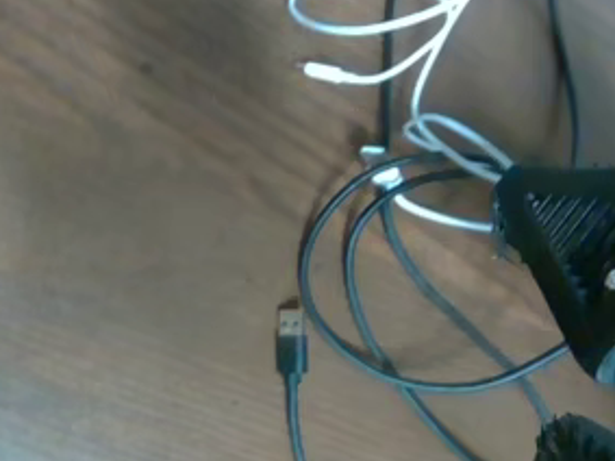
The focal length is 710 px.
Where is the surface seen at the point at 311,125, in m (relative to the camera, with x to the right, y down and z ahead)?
(0.001, -0.054, 0.362)

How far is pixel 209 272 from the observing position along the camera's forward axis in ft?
1.065

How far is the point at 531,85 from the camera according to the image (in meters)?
0.440

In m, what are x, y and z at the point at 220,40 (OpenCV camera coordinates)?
(-0.044, -0.094, 0.344)

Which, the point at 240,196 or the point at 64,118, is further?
the point at 240,196

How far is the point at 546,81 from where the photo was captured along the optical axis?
0.447 meters

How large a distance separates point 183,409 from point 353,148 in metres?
0.157

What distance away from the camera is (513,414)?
398 mm

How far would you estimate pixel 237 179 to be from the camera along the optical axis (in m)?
0.338

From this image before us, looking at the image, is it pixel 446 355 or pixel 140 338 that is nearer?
pixel 140 338

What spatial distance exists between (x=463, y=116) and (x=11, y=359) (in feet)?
0.899

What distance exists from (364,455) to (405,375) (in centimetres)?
4.6

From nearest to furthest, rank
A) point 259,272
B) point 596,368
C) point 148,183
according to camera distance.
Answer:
point 596,368 → point 148,183 → point 259,272

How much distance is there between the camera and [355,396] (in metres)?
0.352

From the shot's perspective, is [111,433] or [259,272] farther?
[259,272]

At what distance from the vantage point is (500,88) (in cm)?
42.8

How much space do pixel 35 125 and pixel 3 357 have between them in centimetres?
10.0

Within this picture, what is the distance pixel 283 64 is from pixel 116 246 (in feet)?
0.422

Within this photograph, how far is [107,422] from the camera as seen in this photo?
293mm

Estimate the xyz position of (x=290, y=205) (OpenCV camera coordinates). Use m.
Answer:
(-0.010, -0.012, 0.349)

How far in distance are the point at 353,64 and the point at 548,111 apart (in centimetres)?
13.7

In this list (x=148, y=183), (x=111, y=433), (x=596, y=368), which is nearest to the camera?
(x=596, y=368)

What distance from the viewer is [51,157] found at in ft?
0.971
